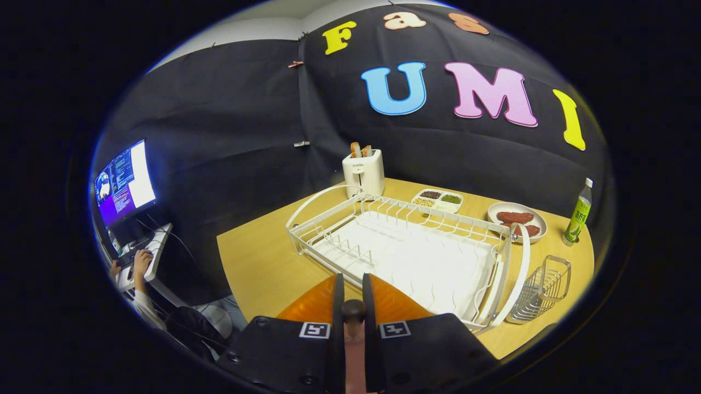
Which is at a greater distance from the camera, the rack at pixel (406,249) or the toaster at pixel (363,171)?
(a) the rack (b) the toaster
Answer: (b) the toaster
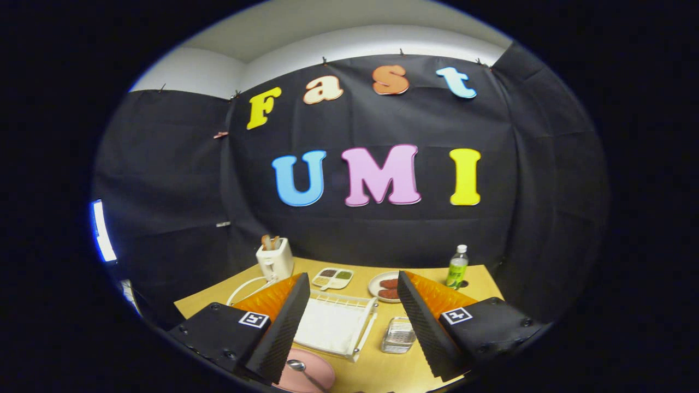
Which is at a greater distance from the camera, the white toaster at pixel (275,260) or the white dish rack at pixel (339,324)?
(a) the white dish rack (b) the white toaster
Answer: (b) the white toaster
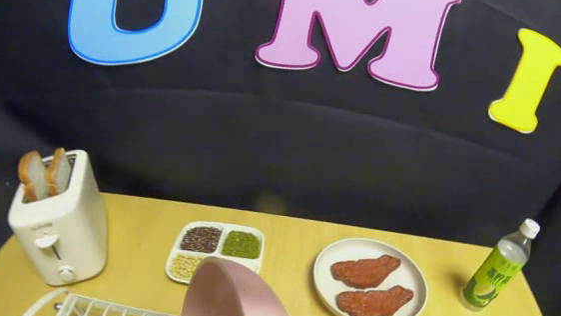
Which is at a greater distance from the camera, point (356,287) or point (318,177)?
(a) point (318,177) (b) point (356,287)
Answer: (a) point (318,177)
